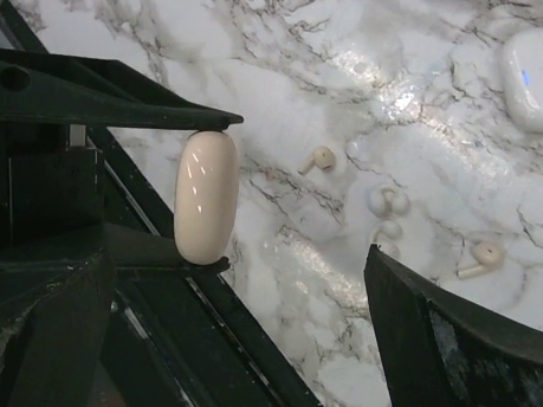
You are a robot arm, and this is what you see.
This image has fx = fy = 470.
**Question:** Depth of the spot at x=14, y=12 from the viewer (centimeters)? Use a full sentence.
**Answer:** In camera coordinates, the spot at x=14, y=12 has a depth of 58.0 cm.

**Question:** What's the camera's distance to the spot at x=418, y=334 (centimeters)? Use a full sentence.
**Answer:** From the lens, the spot at x=418, y=334 is about 10.0 cm away.

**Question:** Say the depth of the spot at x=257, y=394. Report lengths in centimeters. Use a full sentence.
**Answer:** The distance from the camera to the spot at x=257, y=394 is 37.7 cm.

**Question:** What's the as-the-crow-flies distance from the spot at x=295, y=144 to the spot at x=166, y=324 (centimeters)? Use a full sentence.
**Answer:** The actual distance between the spot at x=295, y=144 and the spot at x=166, y=324 is close to 20.1 cm.

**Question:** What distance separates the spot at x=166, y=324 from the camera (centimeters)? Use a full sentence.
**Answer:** The spot at x=166, y=324 sits 42.3 cm from the camera.

